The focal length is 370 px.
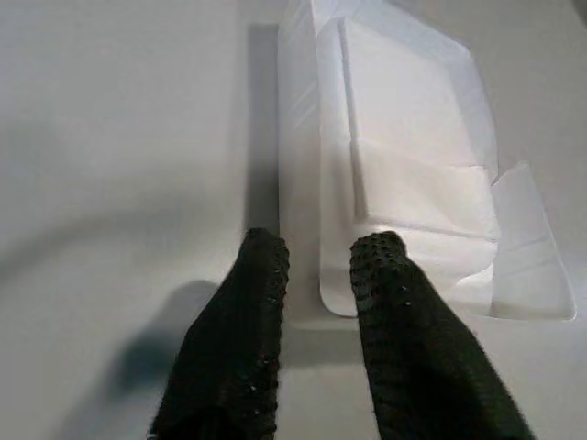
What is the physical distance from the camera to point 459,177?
0.15 meters

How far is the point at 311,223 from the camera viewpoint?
0.12 meters

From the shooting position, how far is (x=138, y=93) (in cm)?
13.5

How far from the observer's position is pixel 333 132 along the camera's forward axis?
0.13m

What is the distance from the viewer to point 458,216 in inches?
5.40

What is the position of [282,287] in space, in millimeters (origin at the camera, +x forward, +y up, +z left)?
(74, -14, 2)

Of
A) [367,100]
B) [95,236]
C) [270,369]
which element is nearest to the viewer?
[270,369]

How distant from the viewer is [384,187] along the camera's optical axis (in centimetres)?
12.5

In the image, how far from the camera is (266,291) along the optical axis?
7.0 centimetres

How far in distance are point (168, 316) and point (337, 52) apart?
0.12 meters

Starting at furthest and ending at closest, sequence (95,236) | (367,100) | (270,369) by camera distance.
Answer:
(367,100)
(95,236)
(270,369)

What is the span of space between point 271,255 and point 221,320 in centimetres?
2.0

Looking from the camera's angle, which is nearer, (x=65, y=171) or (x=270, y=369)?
(x=270, y=369)

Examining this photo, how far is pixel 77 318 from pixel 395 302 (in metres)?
0.08

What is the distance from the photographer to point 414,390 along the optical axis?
0.06 meters

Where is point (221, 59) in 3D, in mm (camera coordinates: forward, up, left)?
(161, 68, 30)

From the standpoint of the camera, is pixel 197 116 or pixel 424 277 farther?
pixel 197 116

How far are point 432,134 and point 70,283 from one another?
14.3 centimetres

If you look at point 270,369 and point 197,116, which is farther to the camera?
point 197,116

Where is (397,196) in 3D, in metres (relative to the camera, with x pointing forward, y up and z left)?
(0.126, 0.007, -0.036)

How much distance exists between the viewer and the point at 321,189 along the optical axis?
0.386 ft

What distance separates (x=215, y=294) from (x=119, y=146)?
0.250 feet
